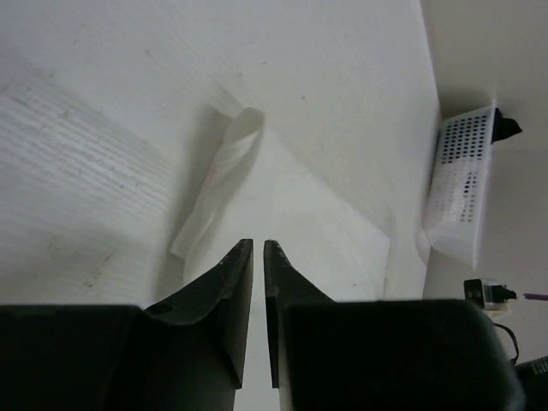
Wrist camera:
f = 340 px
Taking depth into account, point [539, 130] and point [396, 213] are 52.7cm apart.
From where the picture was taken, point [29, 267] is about 12.5cm away.
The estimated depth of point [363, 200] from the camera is 40.6cm.
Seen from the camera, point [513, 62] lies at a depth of 62.7cm.
